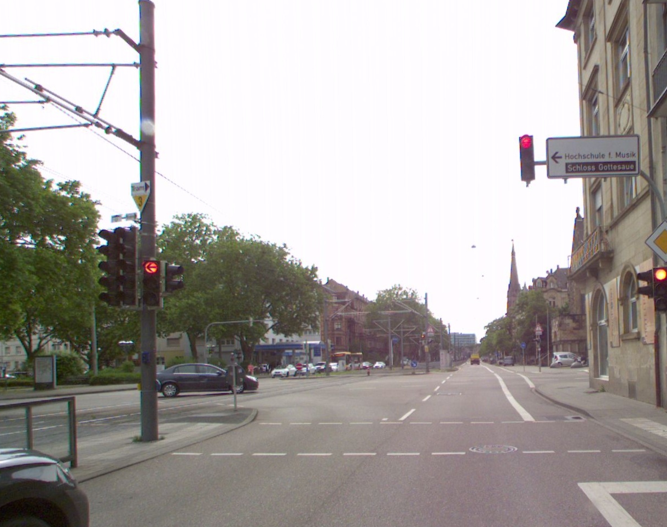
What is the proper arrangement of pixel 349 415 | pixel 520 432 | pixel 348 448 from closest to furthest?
1. pixel 348 448
2. pixel 520 432
3. pixel 349 415

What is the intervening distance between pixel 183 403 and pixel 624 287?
52.4 ft

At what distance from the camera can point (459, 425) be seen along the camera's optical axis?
11059 mm

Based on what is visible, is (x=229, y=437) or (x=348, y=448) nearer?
(x=348, y=448)

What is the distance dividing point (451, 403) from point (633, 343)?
20.2 feet

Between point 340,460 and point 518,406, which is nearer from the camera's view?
point 340,460

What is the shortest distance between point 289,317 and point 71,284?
38562 millimetres

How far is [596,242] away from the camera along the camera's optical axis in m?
16.6

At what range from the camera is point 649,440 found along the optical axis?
25.1 feet

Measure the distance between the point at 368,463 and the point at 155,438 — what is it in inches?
188

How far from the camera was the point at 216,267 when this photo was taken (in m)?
75.3

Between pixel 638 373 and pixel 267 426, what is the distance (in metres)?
10.1

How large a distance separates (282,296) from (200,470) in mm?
68009

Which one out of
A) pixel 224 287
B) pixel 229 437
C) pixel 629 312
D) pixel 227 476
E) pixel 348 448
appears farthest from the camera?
pixel 224 287

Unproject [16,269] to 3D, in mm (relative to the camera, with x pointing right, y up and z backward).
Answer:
(-17031, -760, -35302)

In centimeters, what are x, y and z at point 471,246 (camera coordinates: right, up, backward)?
(968, 128, -3658)

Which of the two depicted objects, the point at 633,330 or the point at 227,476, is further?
the point at 633,330

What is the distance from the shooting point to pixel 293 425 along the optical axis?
39.4 feet

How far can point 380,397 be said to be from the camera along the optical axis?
2035cm

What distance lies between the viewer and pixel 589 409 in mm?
12023

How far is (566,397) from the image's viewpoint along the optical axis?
1656cm

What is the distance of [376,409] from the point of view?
50.3ft

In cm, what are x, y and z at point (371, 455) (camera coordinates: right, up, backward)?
(56, -284, -779)
